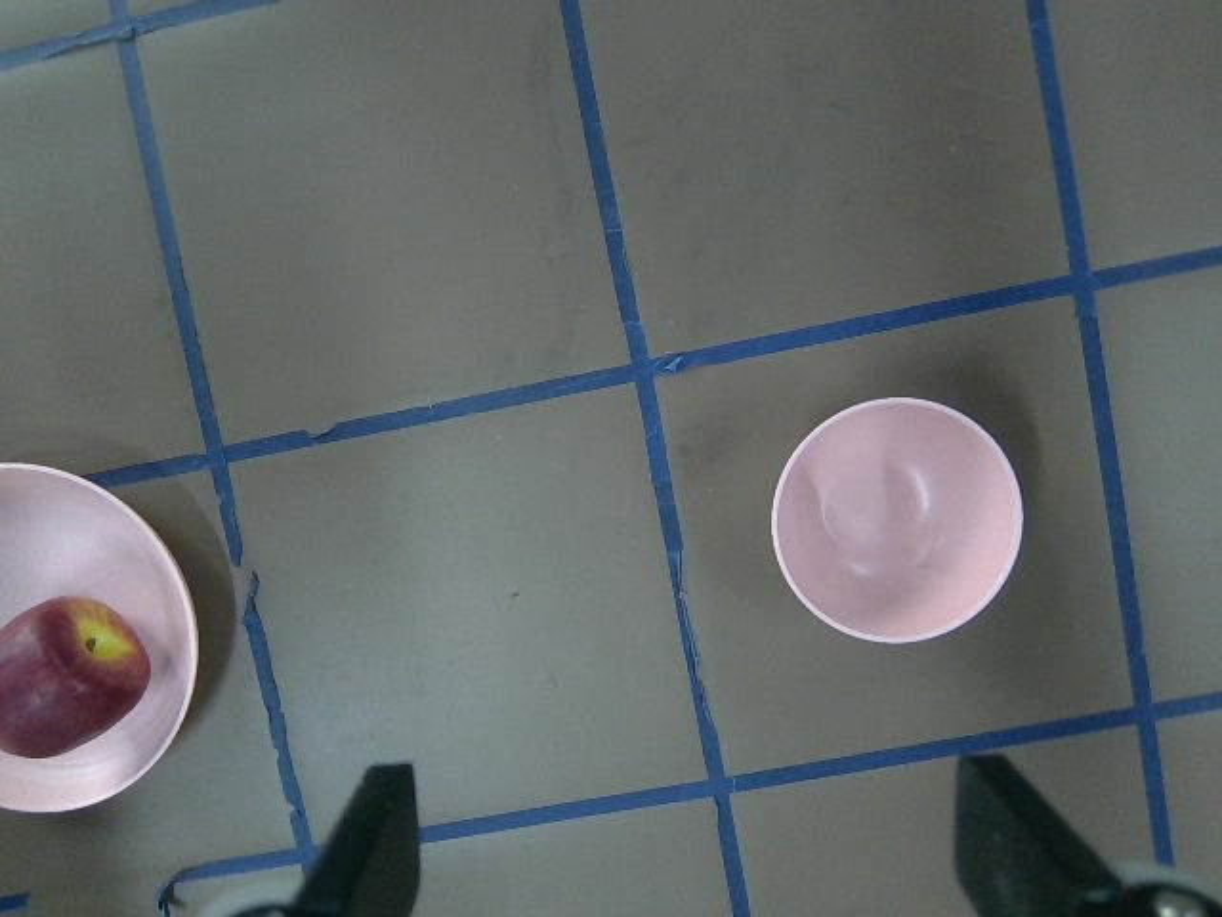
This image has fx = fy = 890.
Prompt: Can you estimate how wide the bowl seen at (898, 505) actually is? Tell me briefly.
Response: roughly 0.118 metres

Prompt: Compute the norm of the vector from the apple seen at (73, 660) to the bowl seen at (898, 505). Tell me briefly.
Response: ~0.421 metres

